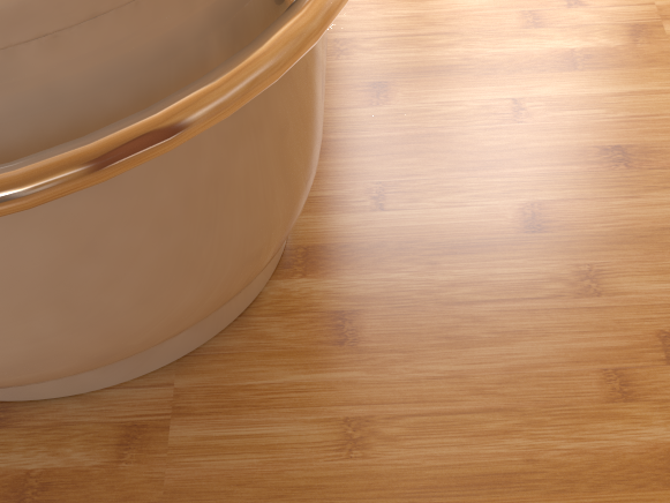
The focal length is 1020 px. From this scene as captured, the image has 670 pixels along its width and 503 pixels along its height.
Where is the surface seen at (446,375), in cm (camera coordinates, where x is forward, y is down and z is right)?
(138, 17, 15)

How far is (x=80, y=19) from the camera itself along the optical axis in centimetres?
84

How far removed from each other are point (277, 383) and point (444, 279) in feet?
0.98

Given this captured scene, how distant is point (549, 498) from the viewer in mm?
1241

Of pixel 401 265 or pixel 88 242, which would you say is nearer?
pixel 88 242

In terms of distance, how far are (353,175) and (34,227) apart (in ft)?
2.51

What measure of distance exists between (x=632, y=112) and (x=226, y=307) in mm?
783

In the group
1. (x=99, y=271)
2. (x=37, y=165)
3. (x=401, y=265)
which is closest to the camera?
(x=37, y=165)

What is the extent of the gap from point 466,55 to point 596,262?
53cm

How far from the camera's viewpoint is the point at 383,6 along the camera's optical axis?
1.97 meters

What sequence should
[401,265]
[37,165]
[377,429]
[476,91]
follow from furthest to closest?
[476,91], [401,265], [377,429], [37,165]

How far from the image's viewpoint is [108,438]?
1333mm

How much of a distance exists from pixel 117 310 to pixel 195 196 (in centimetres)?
16

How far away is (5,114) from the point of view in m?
0.86

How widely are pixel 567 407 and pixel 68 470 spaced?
2.14 ft

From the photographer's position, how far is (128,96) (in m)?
0.92

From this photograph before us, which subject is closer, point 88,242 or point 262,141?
point 88,242

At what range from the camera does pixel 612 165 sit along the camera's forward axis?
164 cm

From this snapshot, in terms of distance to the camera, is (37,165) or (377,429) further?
(377,429)

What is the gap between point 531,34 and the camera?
189 cm

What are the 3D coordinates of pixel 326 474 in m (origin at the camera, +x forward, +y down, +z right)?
(1.28, 0.28, -0.01)

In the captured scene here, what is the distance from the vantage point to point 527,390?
4.44ft

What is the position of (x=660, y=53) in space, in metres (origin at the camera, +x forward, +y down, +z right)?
(1.83, -0.35, 0.58)
